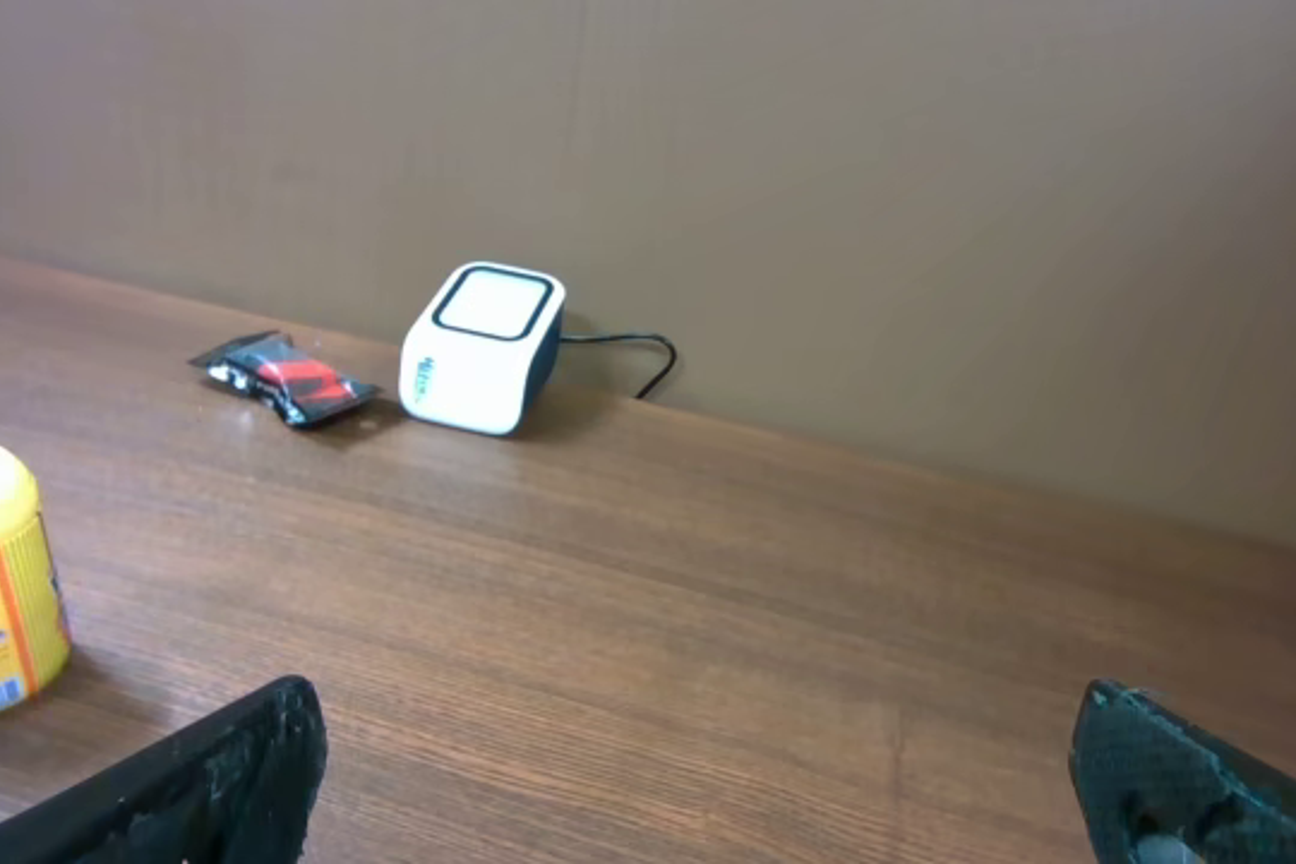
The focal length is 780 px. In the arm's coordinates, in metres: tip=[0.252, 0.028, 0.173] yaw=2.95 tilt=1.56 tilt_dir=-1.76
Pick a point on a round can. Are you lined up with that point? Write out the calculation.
Round can: pixel (3, 634)
Going straight down, the gripper lands: below the image
Gap right in the image ≈ -0.228 m
Gap up in the image ≈ 0.145 m
Image right, in the arm's axes = (cos(yaw), sin(yaw)) = (cos(2.95), sin(2.95)) = (-0.982, 0.190)
Image up, in the arm's axes = (-sin(yaw), cos(yaw)) = (-0.190, -0.982)
Move = gap right · image right + gap up · image up = -0.228 · (-0.982, 0.190) + 0.145 · (-0.190, -0.982) = (0.196, -0.186) m
Target = tip + move = (0.252, 0.028) + (0.196, -0.186) = (0.448, -0.158) m
Length of the move = √(0.196² + (-0.186)²) = 0.270 m
Lined up (within 0.02 m)? 0.270 ≥ 0.02, so no
